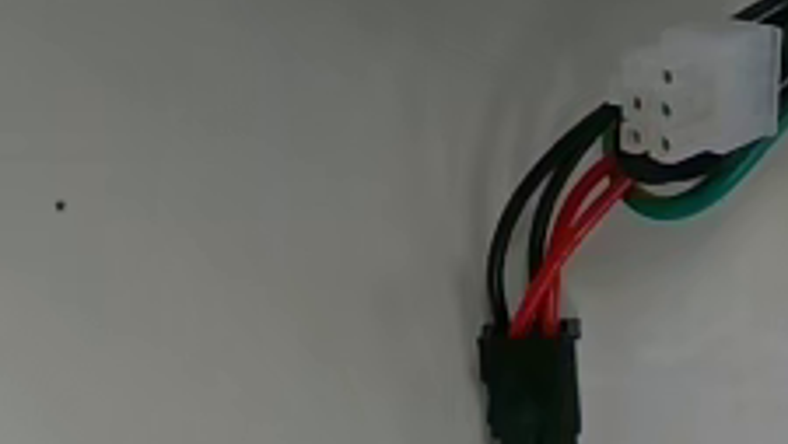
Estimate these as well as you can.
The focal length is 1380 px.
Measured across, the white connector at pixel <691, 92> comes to 15 mm.
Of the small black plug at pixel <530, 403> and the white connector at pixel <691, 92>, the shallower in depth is the white connector.
